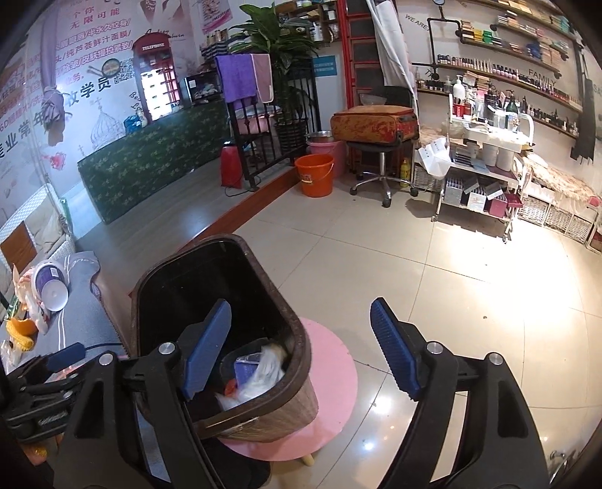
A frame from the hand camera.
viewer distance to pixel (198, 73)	6.8 ft
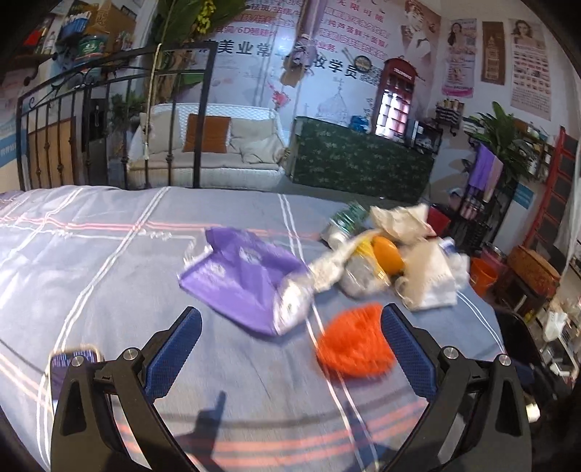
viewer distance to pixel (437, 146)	7.8 ft
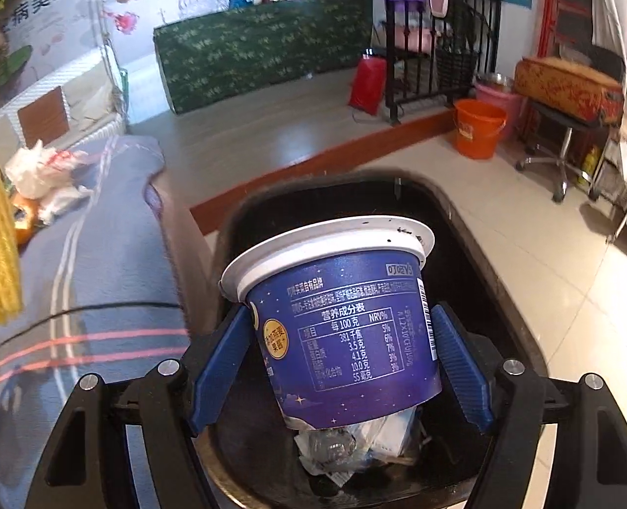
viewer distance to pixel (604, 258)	2.6 ft
